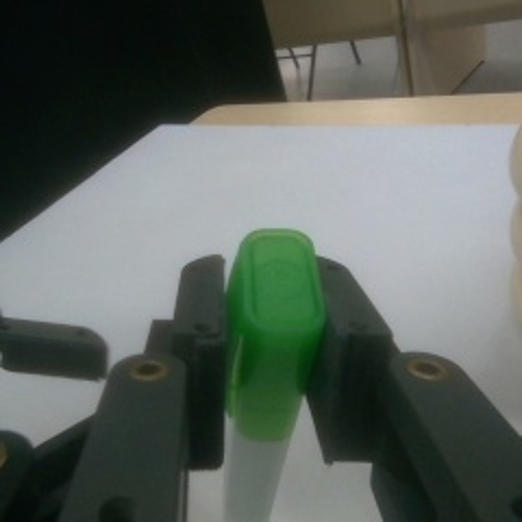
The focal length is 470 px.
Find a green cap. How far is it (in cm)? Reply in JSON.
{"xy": [277, 312], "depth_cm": 8.2}
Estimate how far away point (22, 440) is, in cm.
6.0
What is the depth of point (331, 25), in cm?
163.9
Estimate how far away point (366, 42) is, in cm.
239.7
